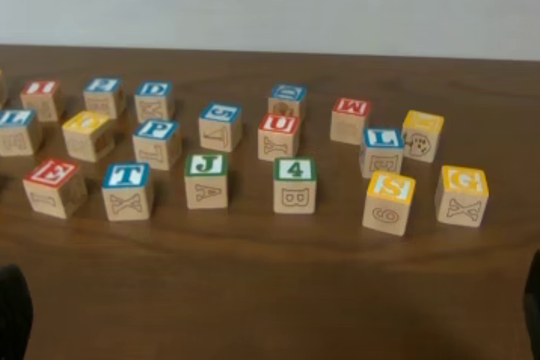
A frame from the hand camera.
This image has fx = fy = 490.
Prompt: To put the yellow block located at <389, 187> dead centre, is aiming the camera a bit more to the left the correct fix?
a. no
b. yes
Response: a.

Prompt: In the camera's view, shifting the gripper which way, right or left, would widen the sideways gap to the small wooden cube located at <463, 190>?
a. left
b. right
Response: a.

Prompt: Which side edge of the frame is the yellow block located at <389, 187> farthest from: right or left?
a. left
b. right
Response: a.

